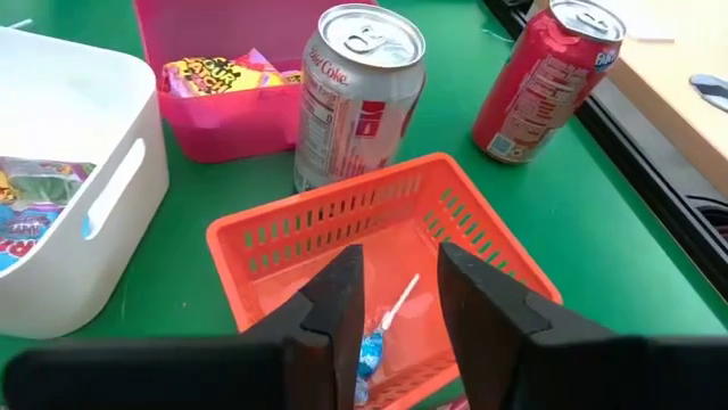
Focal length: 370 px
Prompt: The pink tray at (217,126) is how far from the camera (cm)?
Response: About 23.5 cm.

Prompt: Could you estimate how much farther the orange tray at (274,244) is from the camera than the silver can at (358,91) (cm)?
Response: About 3.3 cm.

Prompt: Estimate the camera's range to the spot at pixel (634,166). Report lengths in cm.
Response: About 34.7 cm.

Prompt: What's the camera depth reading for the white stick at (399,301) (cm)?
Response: About 23.0 cm.

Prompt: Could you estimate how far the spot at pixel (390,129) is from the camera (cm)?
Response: About 19.5 cm.

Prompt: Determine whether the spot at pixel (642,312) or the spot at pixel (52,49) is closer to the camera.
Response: The spot at pixel (52,49).

